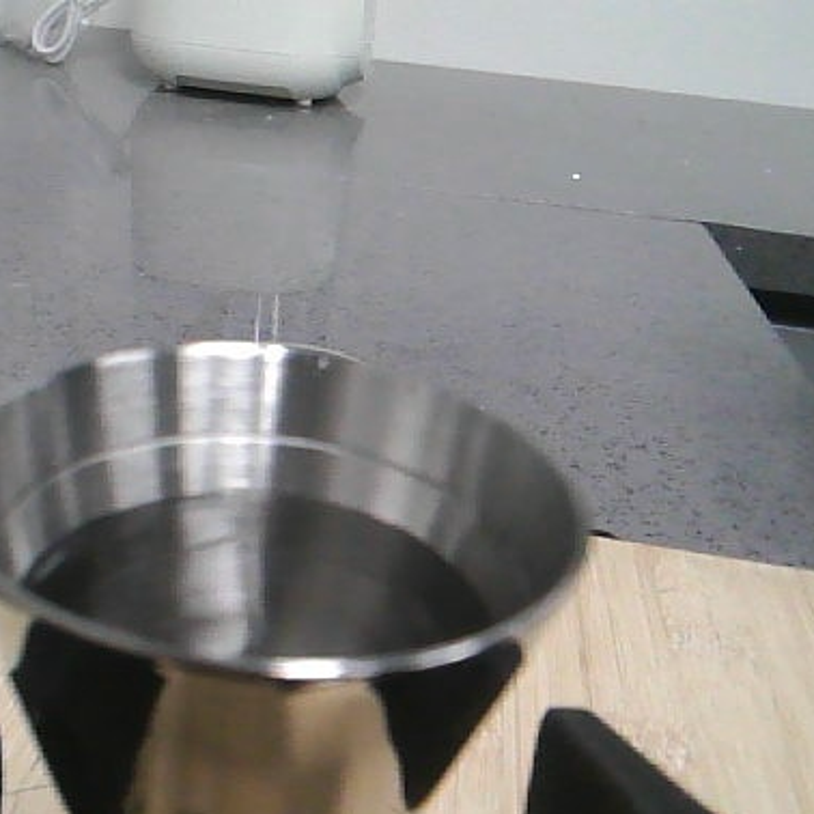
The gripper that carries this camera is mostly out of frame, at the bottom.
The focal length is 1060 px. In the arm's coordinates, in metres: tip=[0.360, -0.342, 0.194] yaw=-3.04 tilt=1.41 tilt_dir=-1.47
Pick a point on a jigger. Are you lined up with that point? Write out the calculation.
Jigger: pixel (263, 569)
Spot straight below the gripper: (268, 776)
Error right in the image: about -0.001 m
Error up in the image: about 0.019 m
Image right, in the arm's axes = (cos(yaw), sin(yaw)) = (cos(-3.04), sin(-3.04)) = (-0.995, -0.101)
Image up, in the arm's axes = (-sin(yaw), cos(yaw)) = (0.101, -0.995)
Move = error right * image right + error up * image up = -0.001 * (-0.995, -0.101) + 0.019 * (0.101, -0.995) = (0.003, -0.019) m
Goal = tip + move = (0.360, -0.342) + (0.003, -0.019) = (0.363, -0.361) m
Length of the move = sqrt(0.003^2 + (-0.019)^2) = 0.019 m
Lined up (within 0.02 m)? 0.019 < 0.02, so yes
